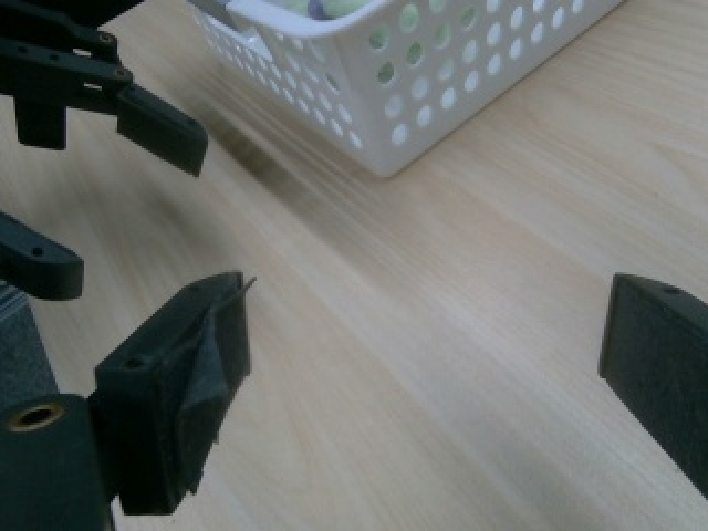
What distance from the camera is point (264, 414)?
0.18 metres

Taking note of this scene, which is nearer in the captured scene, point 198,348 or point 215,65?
point 198,348

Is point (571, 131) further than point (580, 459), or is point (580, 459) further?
point (571, 131)

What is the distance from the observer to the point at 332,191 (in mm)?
238

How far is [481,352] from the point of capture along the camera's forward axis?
169mm

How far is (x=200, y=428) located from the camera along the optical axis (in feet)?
0.24

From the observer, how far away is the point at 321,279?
209 mm

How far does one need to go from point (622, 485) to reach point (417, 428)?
6.3 cm

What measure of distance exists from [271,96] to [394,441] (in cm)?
21.3

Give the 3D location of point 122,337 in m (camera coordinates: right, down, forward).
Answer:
(-0.105, 0.033, 0.224)

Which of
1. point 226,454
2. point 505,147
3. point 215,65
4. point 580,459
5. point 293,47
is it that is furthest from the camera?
point 215,65

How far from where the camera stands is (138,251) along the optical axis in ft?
0.84

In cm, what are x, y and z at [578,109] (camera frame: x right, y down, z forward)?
(10.7, -7.4, 22.2)

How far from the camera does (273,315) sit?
206 mm

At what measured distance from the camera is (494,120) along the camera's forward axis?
0.767 feet

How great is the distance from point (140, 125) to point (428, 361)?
0.16m

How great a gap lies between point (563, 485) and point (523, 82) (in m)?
0.19

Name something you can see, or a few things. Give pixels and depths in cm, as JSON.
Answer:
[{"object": "basket", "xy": [432, 78], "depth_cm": 20.4}]
